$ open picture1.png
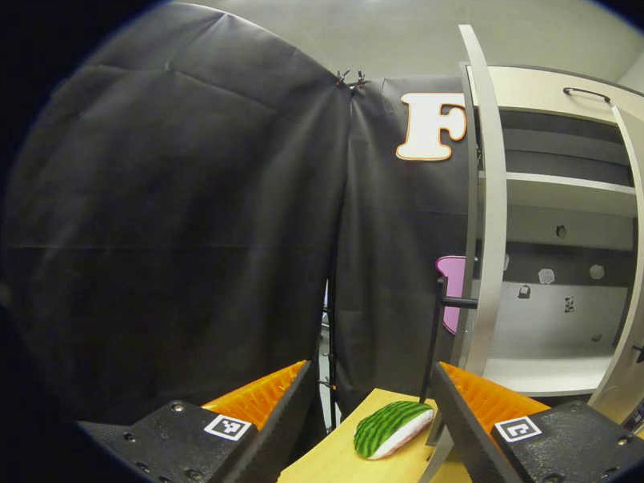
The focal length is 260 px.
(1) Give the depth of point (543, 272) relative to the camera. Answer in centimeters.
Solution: The camera is 46.4 centimetres from point (543, 272).
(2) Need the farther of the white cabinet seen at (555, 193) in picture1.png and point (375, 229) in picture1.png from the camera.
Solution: Point (375, 229) in picture1.png is the farther one.
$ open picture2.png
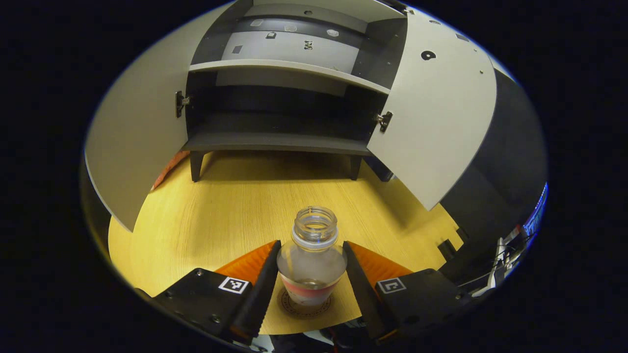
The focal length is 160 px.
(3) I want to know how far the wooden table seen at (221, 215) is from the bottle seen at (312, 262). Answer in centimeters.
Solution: Estimated: 25.3 centimetres.
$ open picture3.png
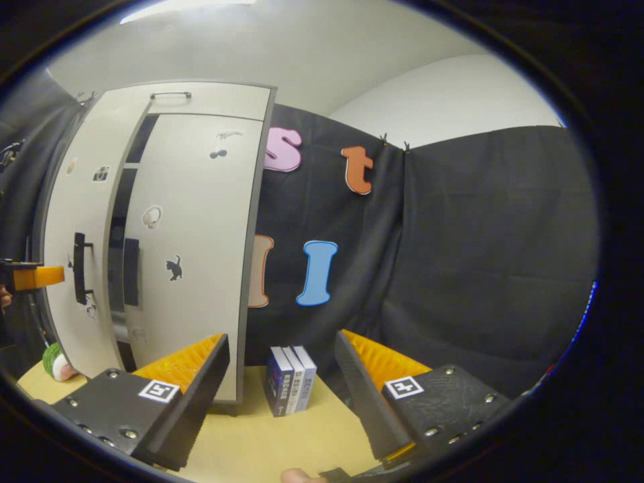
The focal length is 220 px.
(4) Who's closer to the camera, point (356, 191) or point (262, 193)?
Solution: Looks like point (262, 193).
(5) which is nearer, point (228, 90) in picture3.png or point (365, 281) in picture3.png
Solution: Point (228, 90) in picture3.png is the nearer one.
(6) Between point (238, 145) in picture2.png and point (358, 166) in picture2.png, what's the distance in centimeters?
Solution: I get 32.8 centimetres.
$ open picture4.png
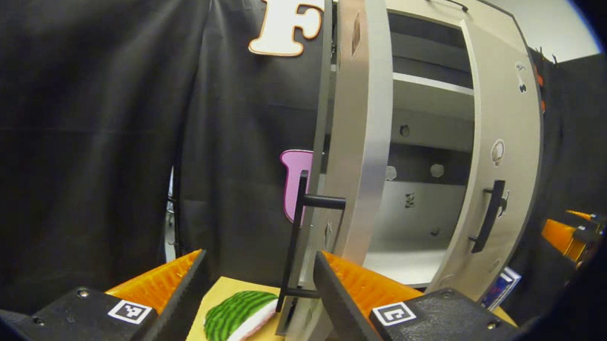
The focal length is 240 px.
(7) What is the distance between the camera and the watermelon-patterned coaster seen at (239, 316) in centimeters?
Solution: I'd say 43.4 centimetres.
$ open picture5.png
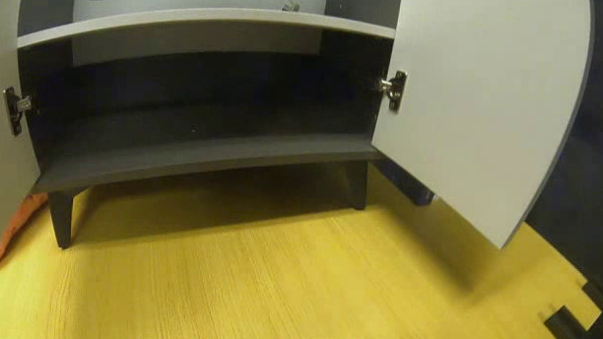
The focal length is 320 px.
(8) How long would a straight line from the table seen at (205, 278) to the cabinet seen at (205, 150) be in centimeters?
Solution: Straight line: 17.3 centimetres.
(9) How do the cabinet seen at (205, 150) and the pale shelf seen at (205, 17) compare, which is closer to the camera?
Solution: The pale shelf, by the look of it.
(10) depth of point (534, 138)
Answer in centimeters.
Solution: Roughly 21.2 centimetres.
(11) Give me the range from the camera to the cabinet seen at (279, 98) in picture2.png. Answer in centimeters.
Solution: Around 49.2 centimetres.
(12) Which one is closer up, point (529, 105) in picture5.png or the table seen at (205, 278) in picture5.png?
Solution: Point (529, 105) in picture5.png is nearer the lens.
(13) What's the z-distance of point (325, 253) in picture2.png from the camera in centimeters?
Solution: That's 10.4 centimetres.
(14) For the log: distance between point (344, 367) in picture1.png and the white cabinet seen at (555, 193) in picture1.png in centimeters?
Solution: Around 85.9 centimetres.
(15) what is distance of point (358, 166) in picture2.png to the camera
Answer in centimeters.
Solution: The camera is 44.7 centimetres from point (358, 166) in picture2.png.
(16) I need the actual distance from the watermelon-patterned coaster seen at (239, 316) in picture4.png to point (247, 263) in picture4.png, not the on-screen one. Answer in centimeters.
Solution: roughly 36.2 centimetres
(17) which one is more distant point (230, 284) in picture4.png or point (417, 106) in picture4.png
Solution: Point (230, 284) in picture4.png, it's more distant.
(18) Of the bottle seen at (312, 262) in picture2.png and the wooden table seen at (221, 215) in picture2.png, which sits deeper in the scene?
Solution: Looks like the wooden table.
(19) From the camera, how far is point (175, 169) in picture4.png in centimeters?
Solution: Around 64.4 centimetres.
